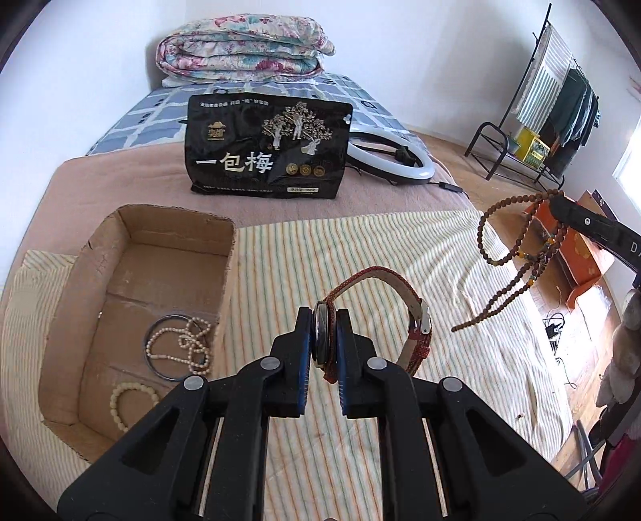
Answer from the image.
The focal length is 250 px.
1. I want to know how far the watch near [321, 337] is from the box near [132, 257].
[A] 5.8in [B] 10.7in
B
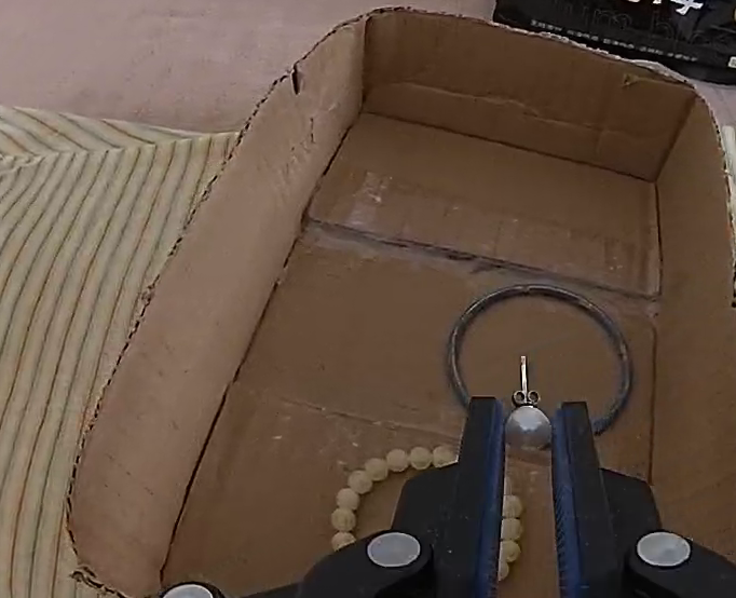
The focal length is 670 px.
2. I want to know how far the spot at [331, 394] is from the cardboard box near [413, 176].
[A] 2.3in [B] 15.9in [C] 8.4in [D] 4.4in
D
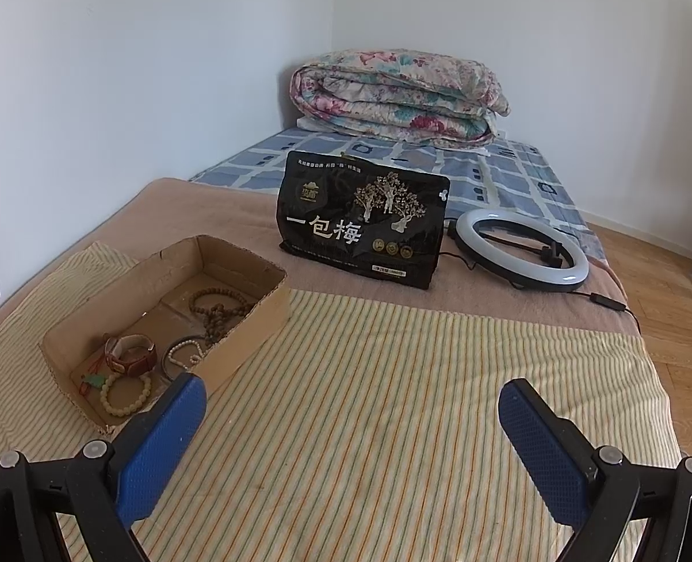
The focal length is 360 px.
3. I want to know how far the spot at [408, 455] is from the folded floral quilt near [398, 101].
[A] 23.1in [B] 43.1in
B
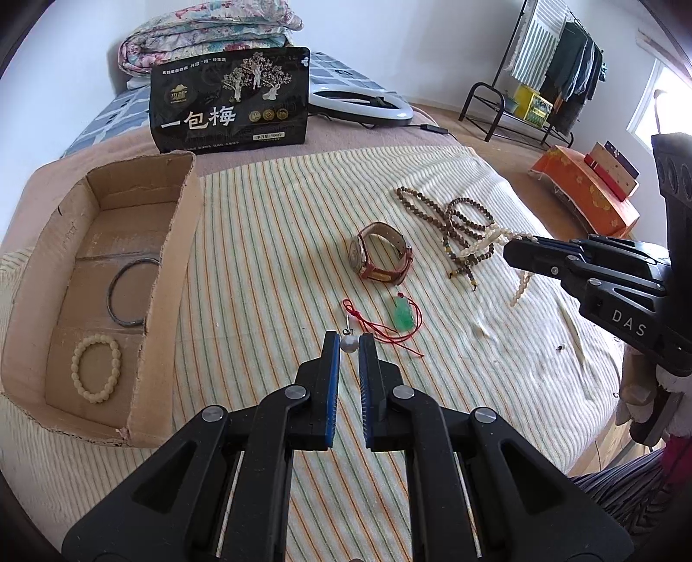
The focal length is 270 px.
4. I want to know how far the red-strapped watch near [381, 259] is from the cardboard box near [169, 268].
[A] 7.3in [B] 10.6in
A
